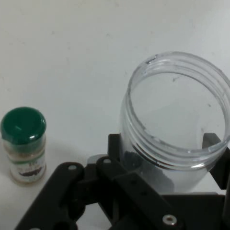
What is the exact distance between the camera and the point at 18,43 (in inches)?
17.03

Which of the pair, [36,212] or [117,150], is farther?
[117,150]

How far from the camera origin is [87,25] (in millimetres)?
477

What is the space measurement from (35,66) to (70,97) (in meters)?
0.072

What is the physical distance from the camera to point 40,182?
1.069 feet

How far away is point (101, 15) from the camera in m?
0.497

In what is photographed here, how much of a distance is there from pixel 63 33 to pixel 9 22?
3.26 inches

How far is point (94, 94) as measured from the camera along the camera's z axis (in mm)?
404

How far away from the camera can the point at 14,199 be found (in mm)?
313

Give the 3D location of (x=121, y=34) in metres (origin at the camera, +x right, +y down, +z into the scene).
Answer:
(0.010, -0.134, 0.479)

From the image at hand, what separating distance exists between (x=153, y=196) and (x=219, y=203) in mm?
28

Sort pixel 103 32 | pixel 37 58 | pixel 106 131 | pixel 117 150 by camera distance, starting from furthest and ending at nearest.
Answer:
pixel 103 32
pixel 37 58
pixel 106 131
pixel 117 150

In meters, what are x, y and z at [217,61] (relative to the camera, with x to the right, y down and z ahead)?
(0.170, -0.089, 0.481)

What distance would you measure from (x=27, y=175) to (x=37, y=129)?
0.243 feet

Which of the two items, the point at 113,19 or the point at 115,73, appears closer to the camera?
the point at 115,73

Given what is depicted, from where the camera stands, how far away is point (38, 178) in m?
0.318

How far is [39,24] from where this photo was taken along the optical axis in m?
0.462
